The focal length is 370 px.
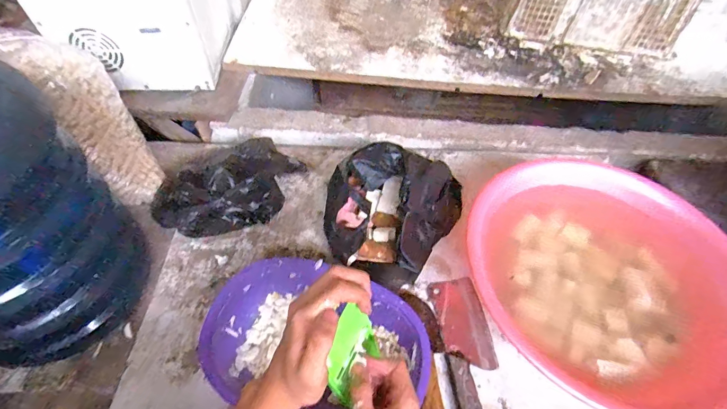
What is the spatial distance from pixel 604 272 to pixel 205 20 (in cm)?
92.0

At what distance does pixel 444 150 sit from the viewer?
2.745ft

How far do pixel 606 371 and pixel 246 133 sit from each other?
79.3cm

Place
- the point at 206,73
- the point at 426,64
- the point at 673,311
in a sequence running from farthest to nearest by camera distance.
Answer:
the point at 426,64
the point at 206,73
the point at 673,311

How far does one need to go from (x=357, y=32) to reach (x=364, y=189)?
0.615 m

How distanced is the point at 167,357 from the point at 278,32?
82.6cm

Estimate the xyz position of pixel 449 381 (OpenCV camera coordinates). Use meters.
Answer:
(0.124, 0.256, 0.542)

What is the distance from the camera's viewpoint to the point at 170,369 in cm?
54.1

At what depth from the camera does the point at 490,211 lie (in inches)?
23.99

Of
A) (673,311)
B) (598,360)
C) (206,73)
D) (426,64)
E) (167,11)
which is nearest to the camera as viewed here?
(598,360)

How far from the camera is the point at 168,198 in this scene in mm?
692

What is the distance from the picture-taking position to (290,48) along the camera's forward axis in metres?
0.957

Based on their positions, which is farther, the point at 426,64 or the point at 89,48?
the point at 426,64

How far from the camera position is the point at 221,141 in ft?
2.874

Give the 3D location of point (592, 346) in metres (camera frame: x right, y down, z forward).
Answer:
(0.327, 0.202, 0.532)

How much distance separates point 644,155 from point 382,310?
0.724m

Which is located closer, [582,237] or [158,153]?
[582,237]

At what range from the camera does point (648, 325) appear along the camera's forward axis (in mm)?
562

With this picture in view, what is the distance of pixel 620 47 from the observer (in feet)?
3.363

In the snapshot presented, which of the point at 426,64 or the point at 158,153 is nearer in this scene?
the point at 158,153

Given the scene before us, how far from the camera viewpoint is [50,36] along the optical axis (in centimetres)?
75.0

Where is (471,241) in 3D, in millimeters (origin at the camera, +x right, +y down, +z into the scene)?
(161, 55, 558)

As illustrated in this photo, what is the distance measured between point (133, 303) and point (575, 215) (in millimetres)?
741
